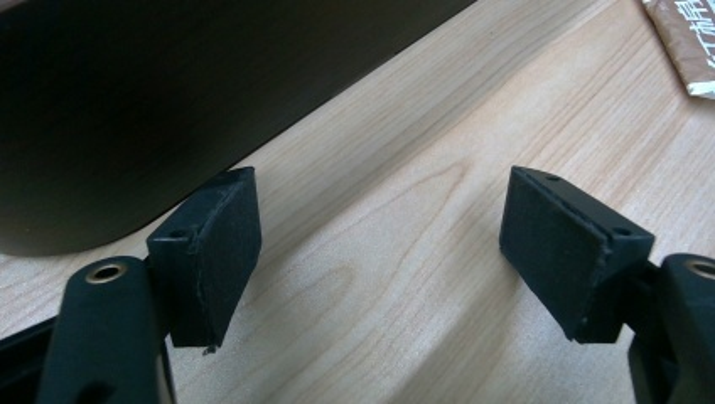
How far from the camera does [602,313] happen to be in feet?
0.224

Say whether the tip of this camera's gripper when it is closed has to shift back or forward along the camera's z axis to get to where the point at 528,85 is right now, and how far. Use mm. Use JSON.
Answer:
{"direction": "forward", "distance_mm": 21}

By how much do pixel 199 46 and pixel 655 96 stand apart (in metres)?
0.147

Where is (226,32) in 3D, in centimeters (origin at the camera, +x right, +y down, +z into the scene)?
(-2.8, -3.6, 7.8)

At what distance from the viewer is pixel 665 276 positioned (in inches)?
2.43

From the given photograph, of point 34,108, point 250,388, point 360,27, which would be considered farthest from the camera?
point 360,27

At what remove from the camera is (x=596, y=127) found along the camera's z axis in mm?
121

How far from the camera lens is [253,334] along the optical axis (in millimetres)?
92

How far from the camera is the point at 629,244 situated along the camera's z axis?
64mm

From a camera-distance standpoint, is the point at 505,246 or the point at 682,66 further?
the point at 682,66

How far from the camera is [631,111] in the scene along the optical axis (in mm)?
125

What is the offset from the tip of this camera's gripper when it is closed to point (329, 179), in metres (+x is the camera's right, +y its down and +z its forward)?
(-0.013, -0.002, 0.004)

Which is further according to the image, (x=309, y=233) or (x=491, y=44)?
(x=491, y=44)

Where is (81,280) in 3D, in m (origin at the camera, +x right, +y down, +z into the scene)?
(-0.047, 0.013, 0.061)

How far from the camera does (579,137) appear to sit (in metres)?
0.120

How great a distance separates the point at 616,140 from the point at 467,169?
0.170 ft

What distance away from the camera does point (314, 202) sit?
0.354 feet

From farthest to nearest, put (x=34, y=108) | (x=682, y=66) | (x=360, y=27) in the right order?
(x=682, y=66)
(x=360, y=27)
(x=34, y=108)

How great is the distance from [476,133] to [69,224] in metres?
0.116

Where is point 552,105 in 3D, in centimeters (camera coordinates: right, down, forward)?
(6.7, -3.3, 12.5)

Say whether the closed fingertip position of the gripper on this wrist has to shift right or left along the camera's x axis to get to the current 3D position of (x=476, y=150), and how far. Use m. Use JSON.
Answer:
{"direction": "right", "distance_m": 0.033}

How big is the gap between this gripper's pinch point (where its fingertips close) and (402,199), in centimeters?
0.9

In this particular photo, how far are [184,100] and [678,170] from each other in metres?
0.145

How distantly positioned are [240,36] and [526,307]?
9.7cm

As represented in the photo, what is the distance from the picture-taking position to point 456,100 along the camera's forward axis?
125 millimetres

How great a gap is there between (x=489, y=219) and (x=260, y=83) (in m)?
0.074

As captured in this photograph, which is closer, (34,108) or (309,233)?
(34,108)
